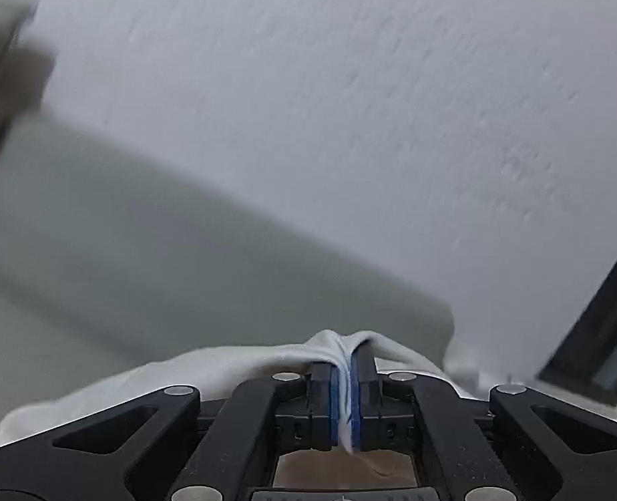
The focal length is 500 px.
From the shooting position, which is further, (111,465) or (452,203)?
(452,203)

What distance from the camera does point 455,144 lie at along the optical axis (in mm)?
886

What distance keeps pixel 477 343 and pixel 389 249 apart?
0.312 metres

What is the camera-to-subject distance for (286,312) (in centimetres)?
83.5

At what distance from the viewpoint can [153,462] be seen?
0.245ft

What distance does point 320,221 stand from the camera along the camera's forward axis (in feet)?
3.052

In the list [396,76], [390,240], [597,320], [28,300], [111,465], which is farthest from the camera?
[597,320]

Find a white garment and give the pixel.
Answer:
(179, 372)

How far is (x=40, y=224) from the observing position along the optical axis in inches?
29.59

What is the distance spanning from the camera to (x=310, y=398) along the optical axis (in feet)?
0.346

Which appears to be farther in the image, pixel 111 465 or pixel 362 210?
pixel 362 210

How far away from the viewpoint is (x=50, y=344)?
0.689 metres

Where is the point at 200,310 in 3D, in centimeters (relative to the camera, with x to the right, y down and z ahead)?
(-17.7, 9.8, 80.4)

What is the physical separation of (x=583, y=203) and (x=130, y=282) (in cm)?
89.4

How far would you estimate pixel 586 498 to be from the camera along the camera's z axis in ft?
0.182

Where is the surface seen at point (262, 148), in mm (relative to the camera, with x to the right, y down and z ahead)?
(-83, -181, 878)

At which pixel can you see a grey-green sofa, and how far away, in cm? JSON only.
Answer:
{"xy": [85, 247], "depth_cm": 76.7}

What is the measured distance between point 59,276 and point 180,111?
1.162ft

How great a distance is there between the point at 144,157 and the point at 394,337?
55.6cm
